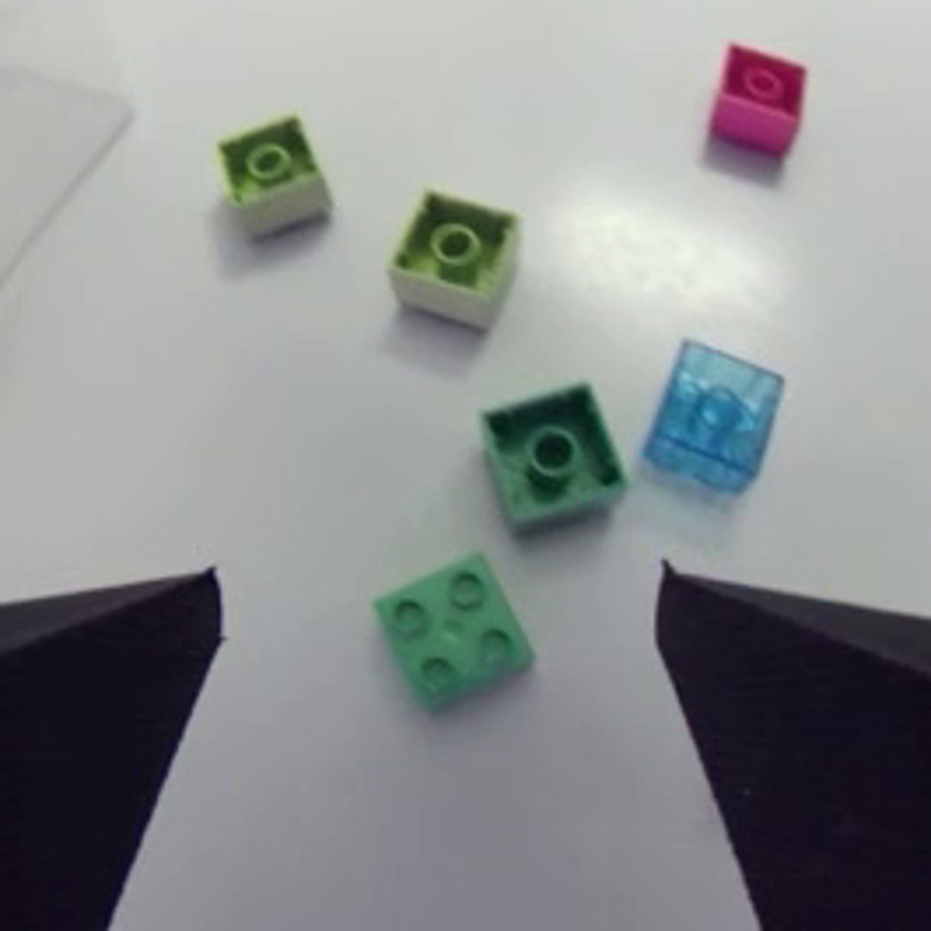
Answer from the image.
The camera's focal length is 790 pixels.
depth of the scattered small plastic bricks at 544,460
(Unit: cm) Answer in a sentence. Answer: The camera sees the scattered small plastic bricks at 544,460 at a depth of 21.7 centimetres.
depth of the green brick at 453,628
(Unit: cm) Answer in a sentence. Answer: The camera sees the green brick at 453,628 at a depth of 19.3 centimetres.
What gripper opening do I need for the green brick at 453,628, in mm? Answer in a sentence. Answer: The estimated width of the green brick at 453,628 is 32 millimetres.
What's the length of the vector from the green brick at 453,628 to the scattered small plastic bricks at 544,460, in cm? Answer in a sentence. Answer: Between the green brick at 453,628 and the scattered small plastic bricks at 544,460, the distance is 5.4 centimetres.
